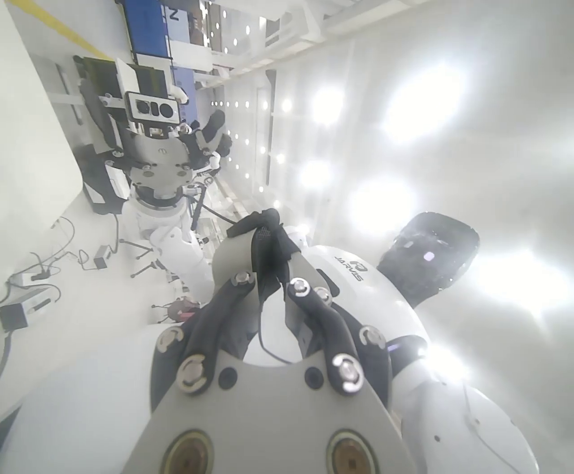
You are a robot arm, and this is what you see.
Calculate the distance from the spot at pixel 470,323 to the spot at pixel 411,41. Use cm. 454.4
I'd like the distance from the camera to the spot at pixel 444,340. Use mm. 3397
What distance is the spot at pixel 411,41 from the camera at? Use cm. 320.0
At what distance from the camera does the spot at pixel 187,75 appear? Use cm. 512.7
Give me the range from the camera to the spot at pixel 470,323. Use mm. 3090
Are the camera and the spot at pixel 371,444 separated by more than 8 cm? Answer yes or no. no
